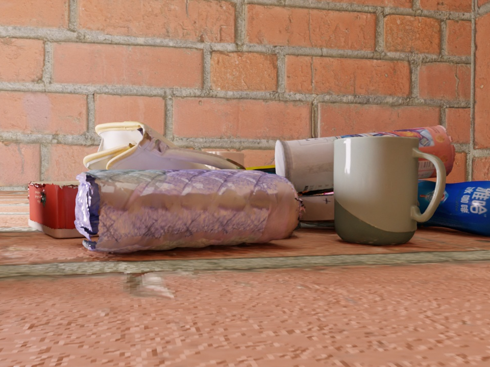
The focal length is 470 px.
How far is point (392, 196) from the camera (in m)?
0.43
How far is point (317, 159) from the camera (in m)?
0.57
